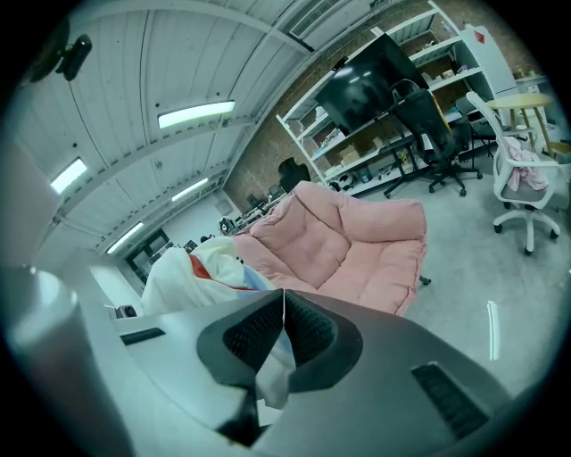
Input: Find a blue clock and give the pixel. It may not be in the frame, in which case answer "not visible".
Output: not visible
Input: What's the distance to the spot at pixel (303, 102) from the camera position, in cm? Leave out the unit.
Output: 167
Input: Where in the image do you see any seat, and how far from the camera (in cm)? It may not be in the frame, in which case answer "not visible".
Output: (352, 242), 70 centimetres
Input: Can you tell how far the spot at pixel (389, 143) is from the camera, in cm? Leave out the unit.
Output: 126
